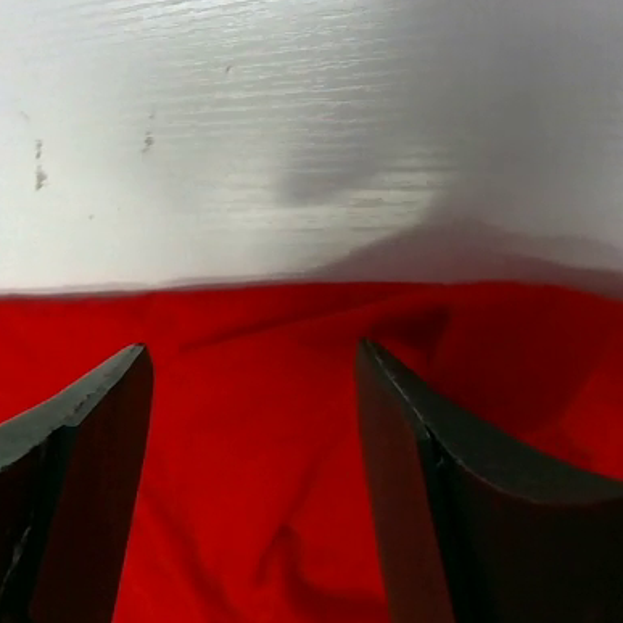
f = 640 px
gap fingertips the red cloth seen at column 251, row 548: 12.1cm.
